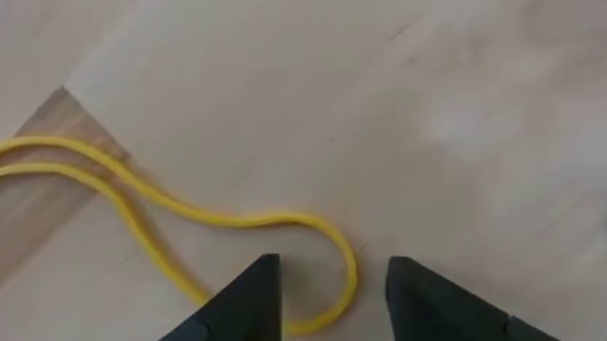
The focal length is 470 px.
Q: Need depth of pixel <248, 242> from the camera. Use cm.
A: 10.8 cm.
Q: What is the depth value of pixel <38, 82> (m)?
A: 0.103 m.
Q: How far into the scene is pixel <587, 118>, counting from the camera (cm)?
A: 10.1 cm.
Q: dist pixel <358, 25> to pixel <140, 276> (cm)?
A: 7.5 cm.
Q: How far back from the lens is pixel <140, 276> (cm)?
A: 11.1 cm.
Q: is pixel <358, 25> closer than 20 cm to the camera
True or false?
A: True.
